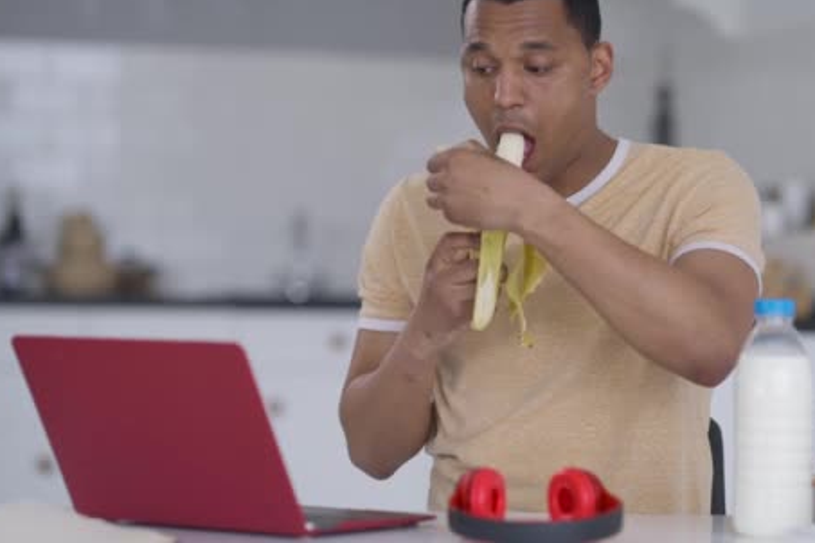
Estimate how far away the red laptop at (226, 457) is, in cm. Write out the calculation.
Endpoints: (13, 339), (429, 518)
True span ≈ 38.4 cm
Apparent span = √((429 - 13)² + (518 - 339)²) = 453 px
Focal length ≈ 1510 px
Depth = focal length · true span / apparent span = 1510 · 38.4 / 453 = 128.0 cm
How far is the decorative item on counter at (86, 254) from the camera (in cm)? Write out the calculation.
Endpoints: (82, 211), (82, 298)
True span ≈ 23.4 cm
Apparent span = 298 - 211 = 87 px
Depth = focal length · true span / apparent span = 1510 · 23.4 / 87 = 406.1 cm
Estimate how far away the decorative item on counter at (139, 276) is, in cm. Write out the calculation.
Endpoints: (134, 254), (134, 300)
True span ≈ 12.5 cm
Apparent span = 300 - 254 = 46 px
Depth = focal length · true span / apparent span = 1510 · 12.5 / 46 = 410.3 cm
